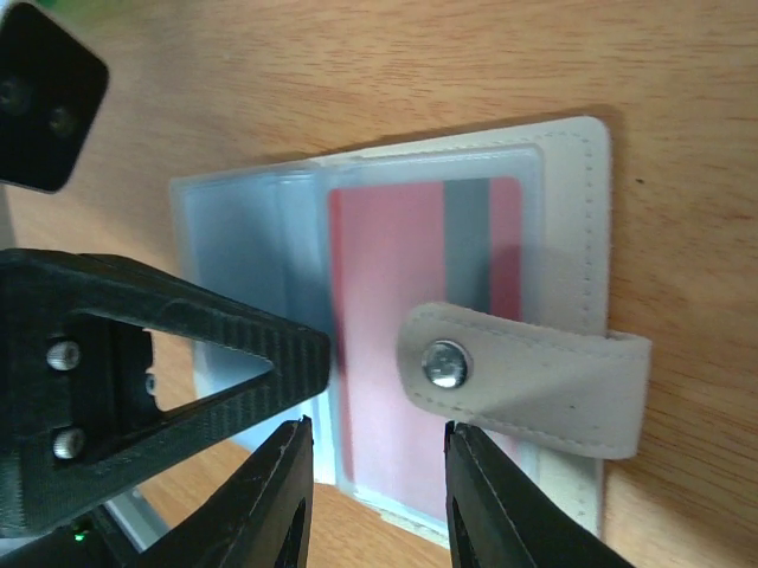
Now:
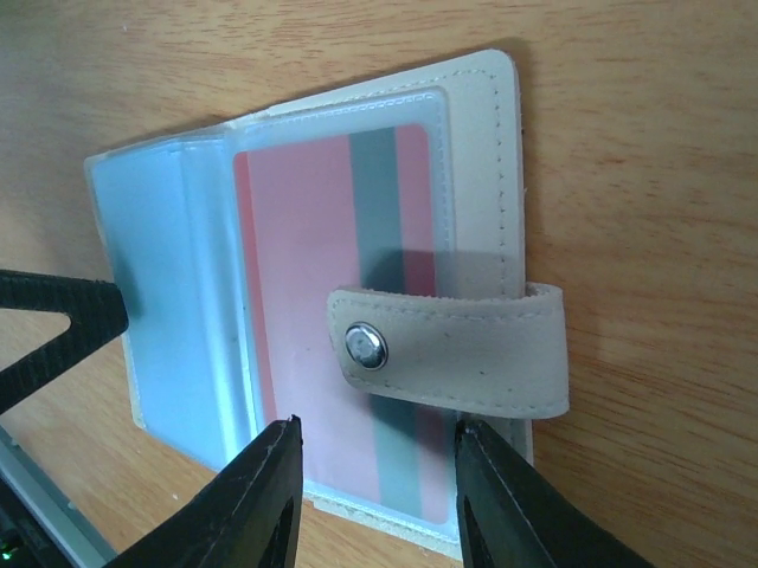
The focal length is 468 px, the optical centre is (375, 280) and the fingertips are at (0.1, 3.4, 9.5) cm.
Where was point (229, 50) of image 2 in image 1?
[333, 83]
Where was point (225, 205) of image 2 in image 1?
[314, 236]
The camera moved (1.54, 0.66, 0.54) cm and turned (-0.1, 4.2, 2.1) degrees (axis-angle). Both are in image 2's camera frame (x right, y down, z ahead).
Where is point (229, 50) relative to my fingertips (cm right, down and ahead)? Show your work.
Same point in image 1: (333, 83)
Lens distortion: small
Without the rotation = (333, 83) rotated by (0.1, -4.2, -2.1) degrees = (291, 82)
Parallax in x = 291 − 229 = 62 px
Pixels from centre = 291 − 375 = -84 px
Depth = (focal length × move right − pixels from centre × move ahead) ÷ parallax = (468 × 1.54 − (-84) × 0.54) ÷ 62 = (720.72 − (-45.36)) ÷ 62 = 766.08 ÷ 62 = 12.4 cm
Right of the camera = (x − centre x) × depth ÷ focal length = (229 − 375) × 12.4 ÷ 468 = -3.9 cm
Down from the camera = (y − centre y) × depth ÷ focal length = (50 − 280) × 12.4 ÷ 468 = -6.1 cm
From the fingertips = (right, down, depth) − fingertips = (-3.9, -6.1, 12.4) − (0.1, 3.4, 9.5) = (-4.0, -9.5, 2.9) cm
Between the fingers? no
